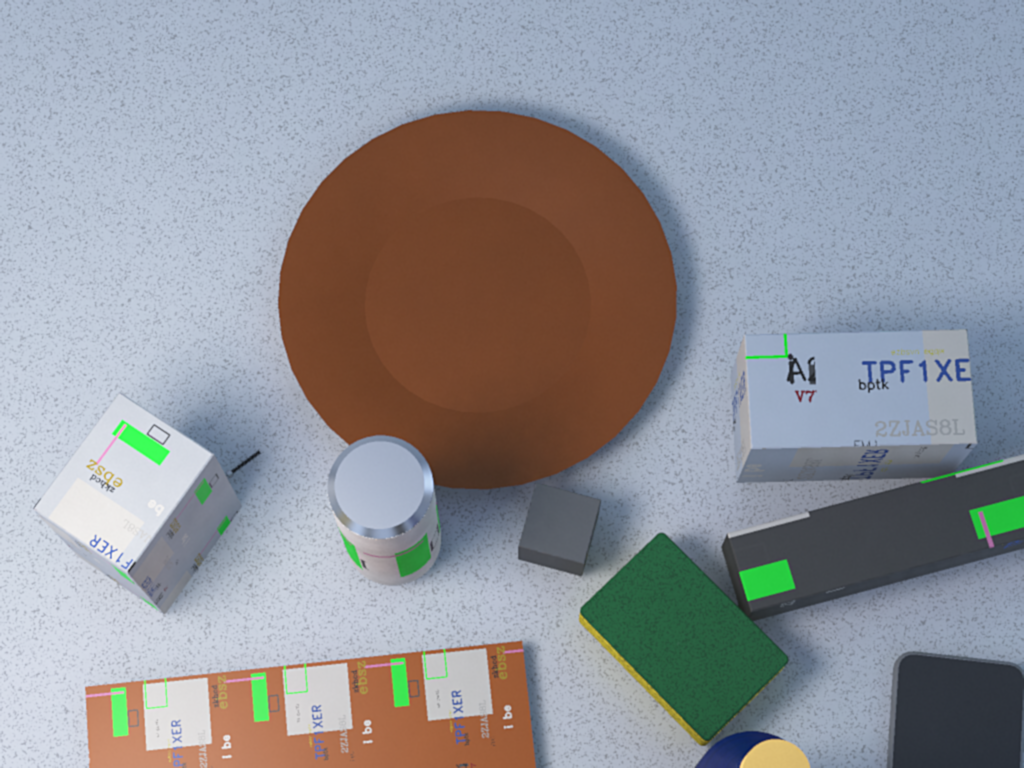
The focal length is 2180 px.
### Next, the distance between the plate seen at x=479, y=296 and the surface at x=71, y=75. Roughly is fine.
1 ft

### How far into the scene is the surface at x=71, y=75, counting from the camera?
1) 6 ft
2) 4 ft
2

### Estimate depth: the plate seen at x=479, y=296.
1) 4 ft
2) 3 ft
1

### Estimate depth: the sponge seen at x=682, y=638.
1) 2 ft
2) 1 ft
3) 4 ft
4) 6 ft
3

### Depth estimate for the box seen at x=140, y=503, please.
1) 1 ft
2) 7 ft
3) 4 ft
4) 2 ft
3

